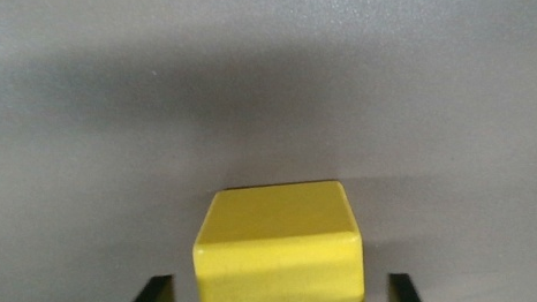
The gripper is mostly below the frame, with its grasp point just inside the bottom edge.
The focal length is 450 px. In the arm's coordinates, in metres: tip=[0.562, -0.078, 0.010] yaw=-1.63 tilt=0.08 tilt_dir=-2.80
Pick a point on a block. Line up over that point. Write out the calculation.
Block: at (280, 297)
Spot straight below the gripper: (281, 289)
Error right in the image ~ 0.001 m
Error up in the image ~ 0.017 m
Image right, in the arm's axes = (cos(yaw), sin(yaw)) = (cos(-1.63), sin(-1.63)) = (-0.059, -0.998)
Image up, in the arm's axes = (-sin(yaw), cos(yaw)) = (0.998, -0.059)
Move = error right * image right + error up * image up = 0.001 * (-0.059, -0.998) + 0.017 * (0.998, -0.059) = (0.017, -0.002) m
Goal = tip + move = (0.562, -0.078) + (0.017, -0.002) = (0.579, -0.080) m
Length of the move = sqrt(0.017**2 + (-0.002)**2) = 0.017 m
Lined up before the move (within 0.02 m)? 0.017 < 0.02, so yes
